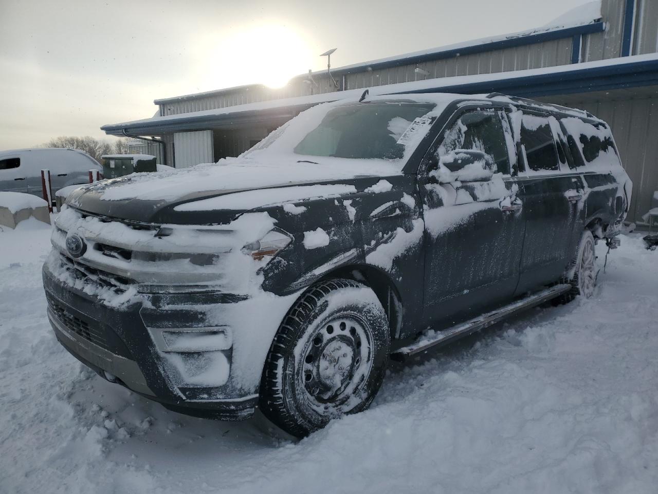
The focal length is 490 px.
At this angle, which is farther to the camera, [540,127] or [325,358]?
[540,127]

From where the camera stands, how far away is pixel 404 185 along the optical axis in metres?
2.82

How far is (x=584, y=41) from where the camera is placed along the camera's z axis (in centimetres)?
1205

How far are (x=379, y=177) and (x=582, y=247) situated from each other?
2.90 m

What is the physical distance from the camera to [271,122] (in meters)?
14.0

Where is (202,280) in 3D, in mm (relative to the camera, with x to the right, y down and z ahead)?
(-531, 139, 2061)

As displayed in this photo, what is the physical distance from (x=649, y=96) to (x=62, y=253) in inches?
415

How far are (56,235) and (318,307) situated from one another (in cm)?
156

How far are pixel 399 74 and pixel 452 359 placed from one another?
44.0 feet

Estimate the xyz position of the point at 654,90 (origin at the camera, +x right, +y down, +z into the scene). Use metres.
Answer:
(5.89, -2.83, 8.89)

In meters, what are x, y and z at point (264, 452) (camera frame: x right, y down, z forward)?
(-0.32, 1.01, 2.42)

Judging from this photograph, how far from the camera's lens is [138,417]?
2688 mm

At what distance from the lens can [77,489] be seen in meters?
2.08

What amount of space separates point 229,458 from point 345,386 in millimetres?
679

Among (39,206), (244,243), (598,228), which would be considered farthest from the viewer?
(39,206)

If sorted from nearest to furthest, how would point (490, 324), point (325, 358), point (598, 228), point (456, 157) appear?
point (325, 358)
point (456, 157)
point (490, 324)
point (598, 228)

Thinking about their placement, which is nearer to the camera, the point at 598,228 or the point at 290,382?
the point at 290,382

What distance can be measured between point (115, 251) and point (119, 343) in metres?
0.41

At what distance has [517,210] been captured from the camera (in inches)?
140

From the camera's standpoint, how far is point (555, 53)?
12414 millimetres

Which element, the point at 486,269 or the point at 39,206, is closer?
the point at 486,269

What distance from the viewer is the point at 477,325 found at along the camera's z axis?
10.9 feet

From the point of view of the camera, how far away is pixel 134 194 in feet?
7.66
